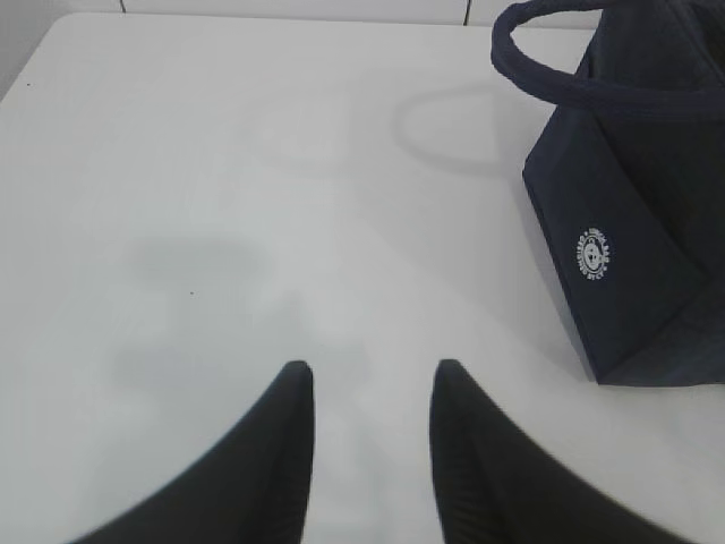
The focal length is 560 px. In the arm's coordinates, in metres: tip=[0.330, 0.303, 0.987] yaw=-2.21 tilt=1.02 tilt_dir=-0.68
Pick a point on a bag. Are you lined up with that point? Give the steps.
Bag: pixel (634, 226)
Going straight down, the gripper lands at: (343, 541)
Gap right in the picture ≈ 0.120 m
Gap up in the picture ≈ 0.110 m
Picture right, in the arm's axes = (cos(yaw), sin(yaw)) = (cos(-2.21), sin(-2.21)) = (-0.597, -0.803)
Picture up, in the arm's axes = (-sin(yaw), cos(yaw)) = (0.803, -0.597)
Move = gap right × picture right + gap up × picture up = 0.120 × (-0.597, -0.803) + 0.110 × (0.803, -0.597) = (0.017, -0.162) m
Target = tip + move = (0.330, 0.303) + (0.017, -0.162) = (0.347, 0.141) m
Length of the move = √(0.017² + (-0.162)²) = 0.163 m
Lined up (within 0.02 m)? 0.163 ≥ 0.02, so no
